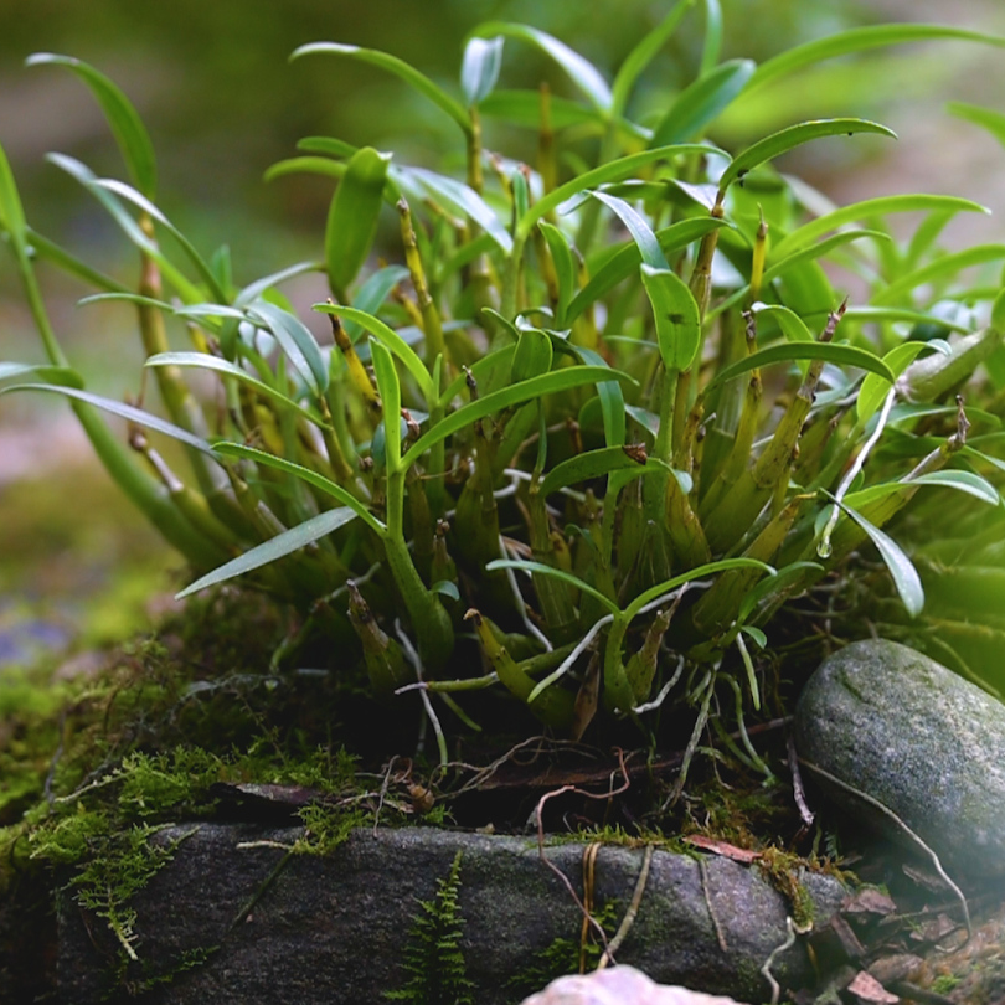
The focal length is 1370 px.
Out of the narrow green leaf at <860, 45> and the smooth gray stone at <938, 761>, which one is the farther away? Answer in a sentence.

Of the narrow green leaf at <860, 45> and the smooth gray stone at <938, 761>, the one with the larger depth is the narrow green leaf.

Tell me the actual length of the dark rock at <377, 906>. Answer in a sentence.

The longest visible dimension of the dark rock at <377, 906> is 241 mm.

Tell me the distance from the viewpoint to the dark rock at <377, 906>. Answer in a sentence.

The depth of the dark rock at <377, 906> is 418 mm.

